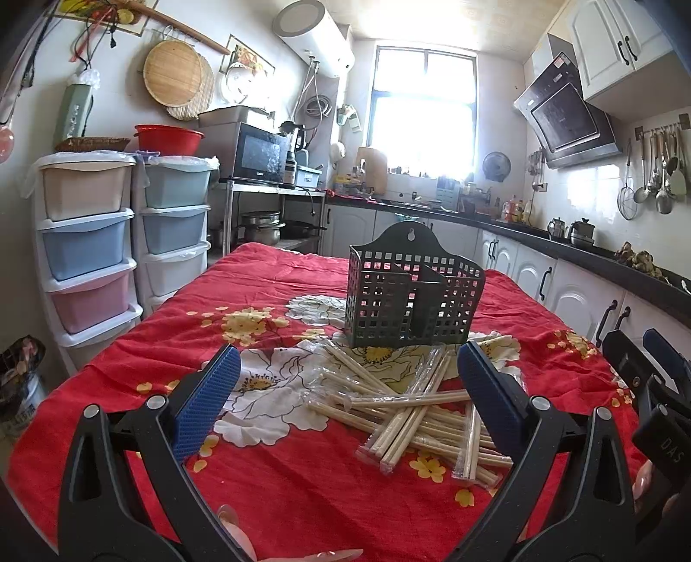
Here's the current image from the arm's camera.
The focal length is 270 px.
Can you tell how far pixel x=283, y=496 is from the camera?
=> approximately 12.5 cm
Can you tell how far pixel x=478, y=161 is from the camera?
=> approximately 217.4 cm
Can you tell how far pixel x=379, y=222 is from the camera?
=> approximately 203.1 cm
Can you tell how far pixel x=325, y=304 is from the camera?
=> approximately 42.6 cm
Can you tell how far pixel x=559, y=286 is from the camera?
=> approximately 67.5 cm
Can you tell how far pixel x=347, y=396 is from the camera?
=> approximately 22.8 cm
